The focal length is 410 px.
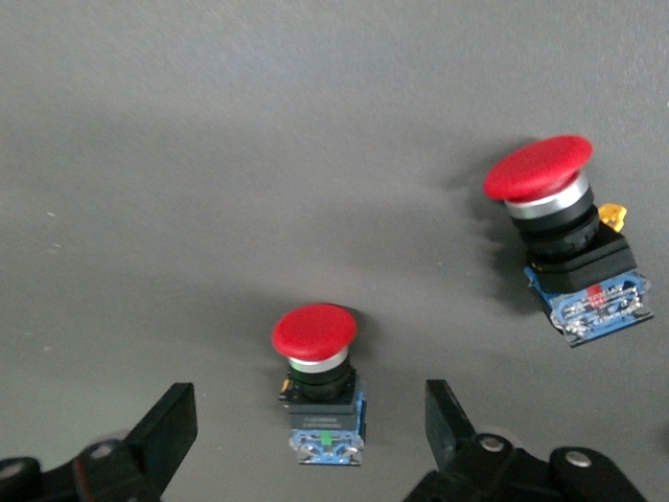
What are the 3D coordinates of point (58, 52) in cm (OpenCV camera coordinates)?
(-12.3, -8.9, 17.7)

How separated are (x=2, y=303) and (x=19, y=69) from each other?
13.2cm

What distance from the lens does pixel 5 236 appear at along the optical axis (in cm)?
21.5

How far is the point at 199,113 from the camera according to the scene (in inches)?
7.02

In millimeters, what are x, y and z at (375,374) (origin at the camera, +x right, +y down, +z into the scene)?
(20, 63, 215)

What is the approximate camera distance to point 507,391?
0.679ft

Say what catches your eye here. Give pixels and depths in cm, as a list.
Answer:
- red button [317,378]: 18.7 cm

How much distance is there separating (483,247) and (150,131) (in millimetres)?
161

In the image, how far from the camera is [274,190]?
0.186 metres

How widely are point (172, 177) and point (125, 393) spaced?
0.463ft

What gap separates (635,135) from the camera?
0.520ft

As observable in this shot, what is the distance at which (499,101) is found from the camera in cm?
16.1

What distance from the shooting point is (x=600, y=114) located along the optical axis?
157mm

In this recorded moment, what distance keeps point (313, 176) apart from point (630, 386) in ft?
0.606

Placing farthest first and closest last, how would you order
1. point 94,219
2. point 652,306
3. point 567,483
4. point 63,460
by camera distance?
point 63,460 → point 94,219 → point 652,306 → point 567,483

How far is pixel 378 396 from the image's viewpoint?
219 millimetres

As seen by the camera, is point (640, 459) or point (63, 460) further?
point (63, 460)

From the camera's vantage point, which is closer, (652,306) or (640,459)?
(652,306)
